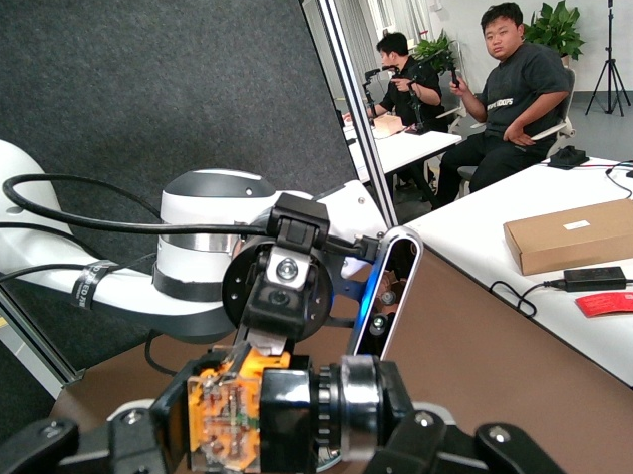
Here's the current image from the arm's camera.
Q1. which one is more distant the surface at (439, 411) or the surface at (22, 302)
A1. surface at (22, 302)

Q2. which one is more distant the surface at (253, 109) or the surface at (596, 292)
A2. surface at (253, 109)

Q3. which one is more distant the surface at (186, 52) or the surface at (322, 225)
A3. surface at (186, 52)

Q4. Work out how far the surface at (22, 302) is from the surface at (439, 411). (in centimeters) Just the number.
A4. 138.6

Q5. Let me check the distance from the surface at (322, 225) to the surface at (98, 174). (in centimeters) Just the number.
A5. 112.6

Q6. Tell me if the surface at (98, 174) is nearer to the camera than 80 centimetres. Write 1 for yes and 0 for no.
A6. 0

